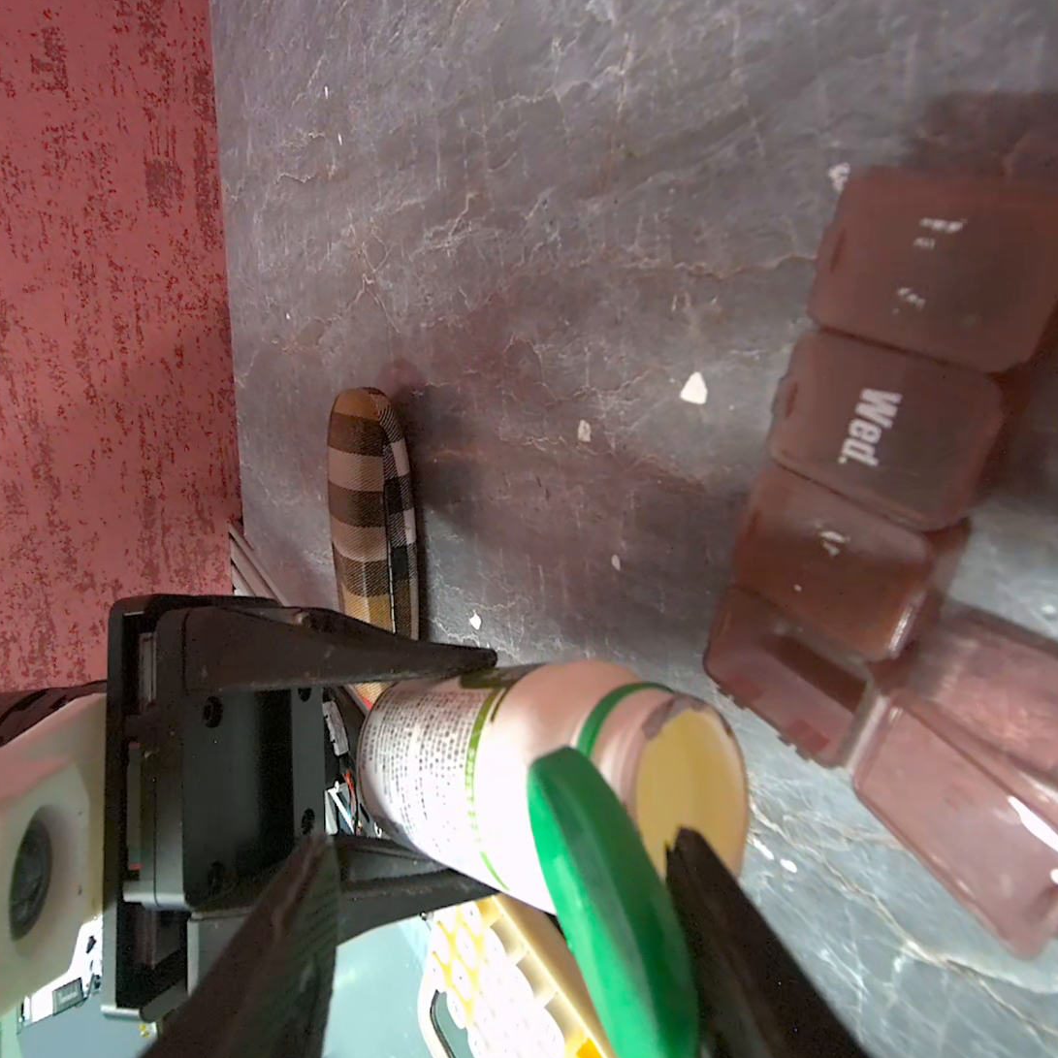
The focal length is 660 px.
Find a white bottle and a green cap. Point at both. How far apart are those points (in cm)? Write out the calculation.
White bottle: pixel (454, 738), depth ≈ 15.1 cm
Green cap: pixel (609, 895), depth ≈ 7.5 cm
Gap across the image ≈ 2.4 cm
Depth gap = 15.1 − 7.5 = 7.6 cm
Total distance = √(gap across the image² + depth gap²) = √(2.4² + 7.6²) = 8.0 cm
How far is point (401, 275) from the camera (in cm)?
32.0
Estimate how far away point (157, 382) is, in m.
0.625
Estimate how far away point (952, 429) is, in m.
0.117
